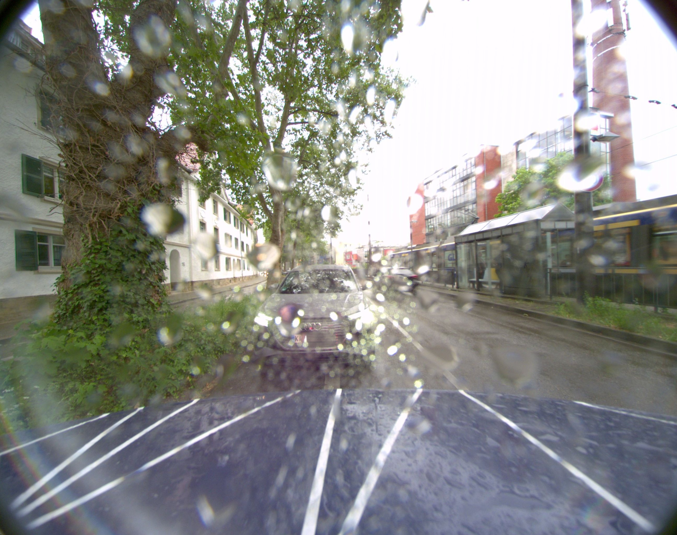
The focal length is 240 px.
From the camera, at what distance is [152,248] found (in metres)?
3.54

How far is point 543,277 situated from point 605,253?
2.20 metres

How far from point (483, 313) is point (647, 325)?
10.6 ft

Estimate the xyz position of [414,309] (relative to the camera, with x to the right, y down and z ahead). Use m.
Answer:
(2.75, 1.45, 8.73)

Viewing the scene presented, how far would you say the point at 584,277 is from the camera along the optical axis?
865 cm

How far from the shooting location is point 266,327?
3207mm

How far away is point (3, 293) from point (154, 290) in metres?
10.5

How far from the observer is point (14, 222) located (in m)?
8.72

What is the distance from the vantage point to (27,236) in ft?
29.8

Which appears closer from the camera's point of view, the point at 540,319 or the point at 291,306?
the point at 291,306

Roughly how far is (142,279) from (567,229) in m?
11.2

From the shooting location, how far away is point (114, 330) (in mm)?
2860

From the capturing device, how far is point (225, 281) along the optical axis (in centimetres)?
2733

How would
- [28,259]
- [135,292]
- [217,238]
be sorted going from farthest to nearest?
[217,238], [28,259], [135,292]

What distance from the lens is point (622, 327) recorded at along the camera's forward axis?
460 cm

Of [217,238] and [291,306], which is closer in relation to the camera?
[291,306]

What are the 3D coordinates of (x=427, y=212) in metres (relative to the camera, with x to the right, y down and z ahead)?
(16.89, -11.16, 46.02)

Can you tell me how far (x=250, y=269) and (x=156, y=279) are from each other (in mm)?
40989

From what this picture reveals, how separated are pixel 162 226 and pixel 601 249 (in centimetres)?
1252

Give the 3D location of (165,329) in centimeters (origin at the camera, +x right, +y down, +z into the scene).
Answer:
(-258, 87, 352)

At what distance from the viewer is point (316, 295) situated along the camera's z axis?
220 inches

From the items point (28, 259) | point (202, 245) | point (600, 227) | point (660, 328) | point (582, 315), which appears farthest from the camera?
point (202, 245)

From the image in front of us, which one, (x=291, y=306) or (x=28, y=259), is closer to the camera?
(x=291, y=306)
